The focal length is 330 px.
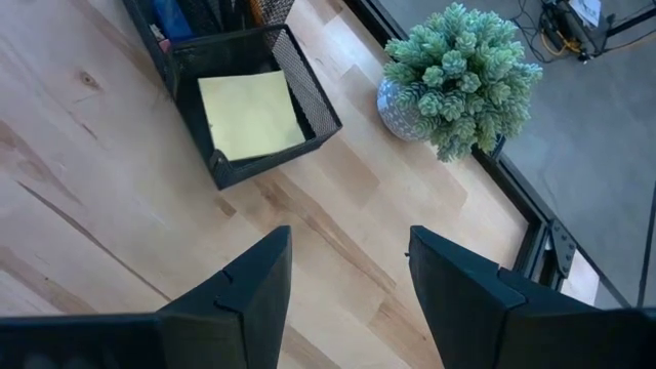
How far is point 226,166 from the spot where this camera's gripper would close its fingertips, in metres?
0.183

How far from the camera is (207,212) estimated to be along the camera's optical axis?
0.283 meters

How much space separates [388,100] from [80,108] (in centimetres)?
27.7

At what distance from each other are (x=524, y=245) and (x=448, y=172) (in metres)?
0.162

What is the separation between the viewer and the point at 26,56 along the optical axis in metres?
0.246

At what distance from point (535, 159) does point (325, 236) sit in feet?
7.117

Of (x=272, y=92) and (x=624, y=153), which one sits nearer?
(x=272, y=92)

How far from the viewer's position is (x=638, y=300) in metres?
2.288

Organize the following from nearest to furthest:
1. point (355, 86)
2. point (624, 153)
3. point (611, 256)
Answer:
point (355, 86) → point (611, 256) → point (624, 153)

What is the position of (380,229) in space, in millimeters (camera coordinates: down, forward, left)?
(49, 362, -59)

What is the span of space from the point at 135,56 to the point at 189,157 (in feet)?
0.315

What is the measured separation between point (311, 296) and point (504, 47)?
287 millimetres

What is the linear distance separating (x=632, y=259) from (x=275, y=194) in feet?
10.132

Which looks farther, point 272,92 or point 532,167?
point 532,167

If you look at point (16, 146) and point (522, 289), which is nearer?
point (522, 289)

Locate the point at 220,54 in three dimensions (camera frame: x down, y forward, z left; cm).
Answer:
(-11.2, 28.9, 9.1)

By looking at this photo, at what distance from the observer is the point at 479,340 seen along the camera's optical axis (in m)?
0.069

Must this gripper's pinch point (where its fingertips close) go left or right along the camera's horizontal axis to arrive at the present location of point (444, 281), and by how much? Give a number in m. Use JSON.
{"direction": "right", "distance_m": 0.019}

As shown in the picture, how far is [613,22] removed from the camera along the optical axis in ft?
7.703

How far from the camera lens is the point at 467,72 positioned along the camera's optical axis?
0.964 feet

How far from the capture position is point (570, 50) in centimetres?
243.1

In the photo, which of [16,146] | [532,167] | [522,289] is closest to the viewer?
[522,289]

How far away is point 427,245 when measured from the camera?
9.2 cm

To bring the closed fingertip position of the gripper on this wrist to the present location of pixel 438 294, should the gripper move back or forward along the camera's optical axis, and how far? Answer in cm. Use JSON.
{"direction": "back", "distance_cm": 2.3}

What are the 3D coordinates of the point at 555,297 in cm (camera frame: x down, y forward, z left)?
(2.2, 6.4, -4.4)

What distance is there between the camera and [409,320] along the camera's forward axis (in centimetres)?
35.5

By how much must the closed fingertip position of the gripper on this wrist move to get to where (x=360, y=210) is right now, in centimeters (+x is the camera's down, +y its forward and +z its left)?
(1.0, 24.5, -2.6)
